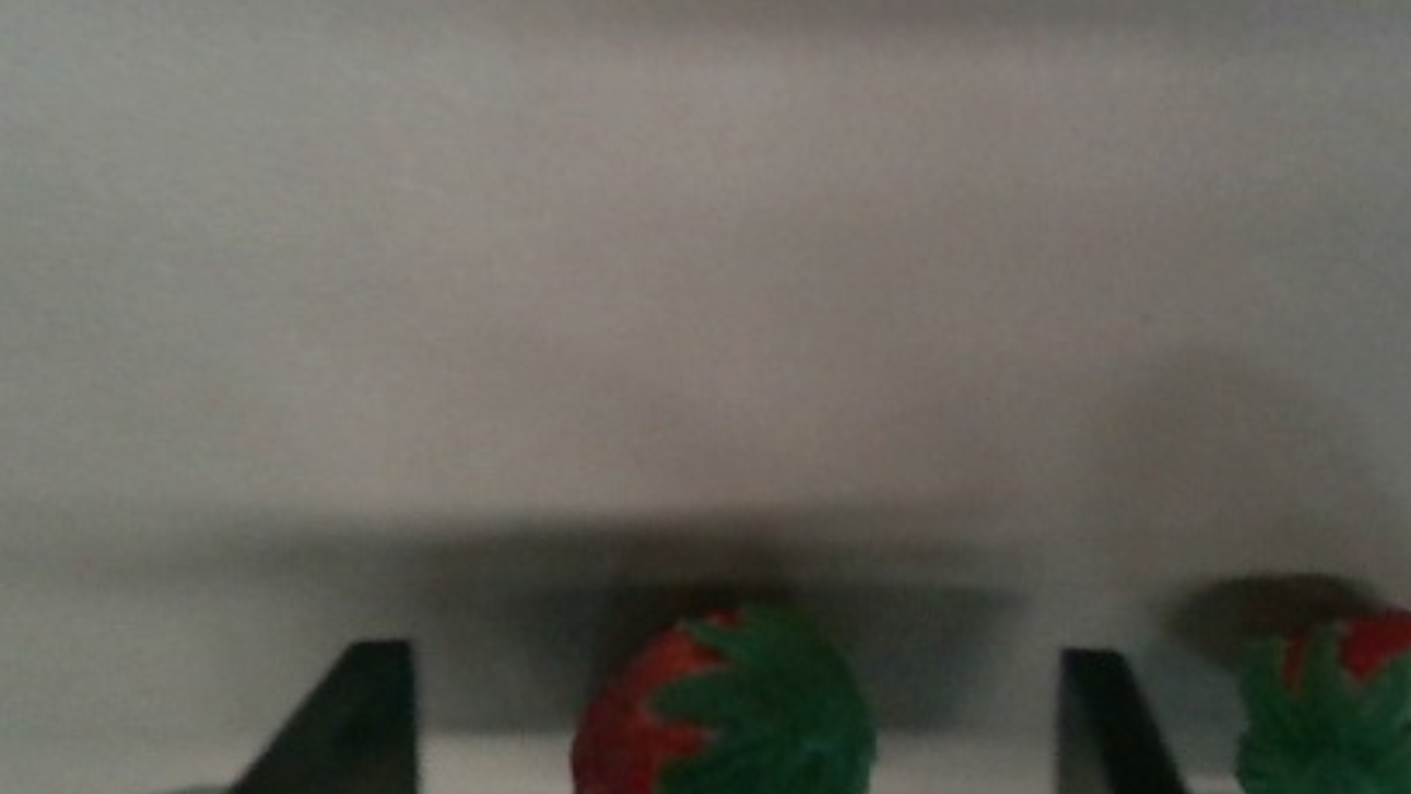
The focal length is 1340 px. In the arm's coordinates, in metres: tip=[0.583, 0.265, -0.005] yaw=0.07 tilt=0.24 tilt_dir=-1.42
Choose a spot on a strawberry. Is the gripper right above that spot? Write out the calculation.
Strawberry: at (726, 754)
Where the gripper would land: (748, 695)
Error right in the image ≈ -0.001 m
Error up in the image ≈ 0.010 m (measured in the arm's xy plane; from this camera angle, the point appears below the landing spot)
Image right, in the arm's axes = (cos(yaw), sin(yaw)) = (cos(0.07), sin(0.07)) = (0.998, 0.070)
Image up, in the arm's axes = (-sin(yaw), cos(yaw)) = (-0.070, 0.998)
Move = error right · image right + error up · image up = -0.001 · (0.998, 0.070) + 0.010 · (-0.070, 0.998) = (-0.002, 0.010) m
Target = tip + move = (0.583, 0.265) + (-0.002, 0.010) = (0.581, 0.275) m
Distance to move = √((-0.002)² + 0.010²) = 0.010 m
Lined up (within 0.02 m)? 0.010 < 0.02, so yes
